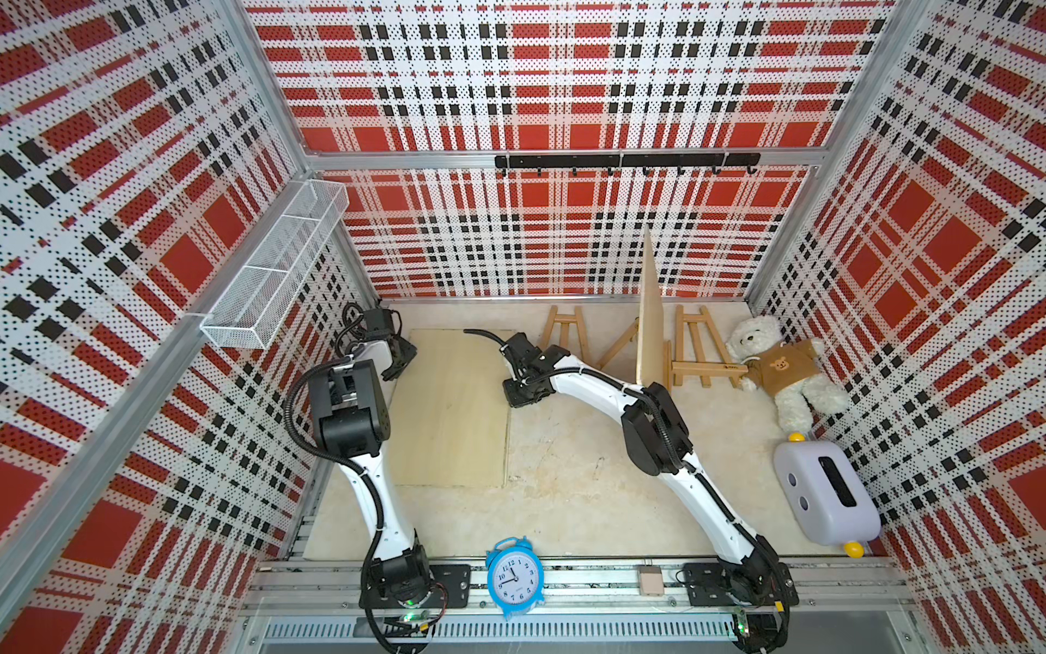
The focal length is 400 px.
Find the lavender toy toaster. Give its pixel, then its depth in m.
(823, 489), 0.773 m
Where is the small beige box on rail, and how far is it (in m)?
(650, 577), 0.747 m
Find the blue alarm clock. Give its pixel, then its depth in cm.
(515, 570), 74.7 cm
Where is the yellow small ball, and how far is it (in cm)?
(854, 550), 74.1 cm
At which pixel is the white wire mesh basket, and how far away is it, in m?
(249, 314), 0.692 m
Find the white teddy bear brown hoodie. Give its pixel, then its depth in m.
(789, 371), 0.969 m
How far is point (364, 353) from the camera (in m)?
0.691
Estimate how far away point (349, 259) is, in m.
1.108
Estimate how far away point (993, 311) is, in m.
0.597
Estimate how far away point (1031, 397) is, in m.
0.552
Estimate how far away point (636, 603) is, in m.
0.741
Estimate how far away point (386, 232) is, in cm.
108.6
